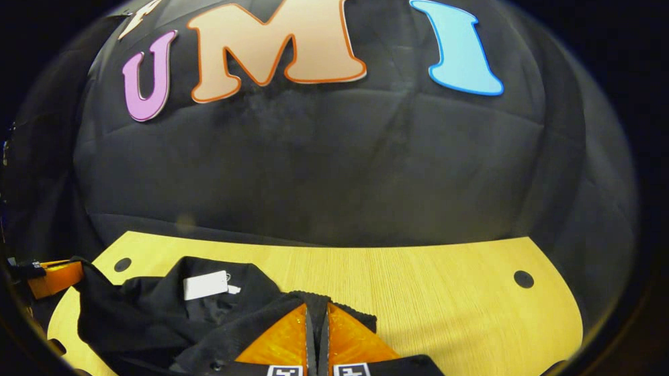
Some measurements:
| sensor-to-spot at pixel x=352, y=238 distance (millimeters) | 453 |
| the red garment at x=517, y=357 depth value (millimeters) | red garment not found |
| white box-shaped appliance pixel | no white box-shaped appliance visible |
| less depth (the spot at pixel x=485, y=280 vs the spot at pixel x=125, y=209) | spot at pixel x=485, y=280 |
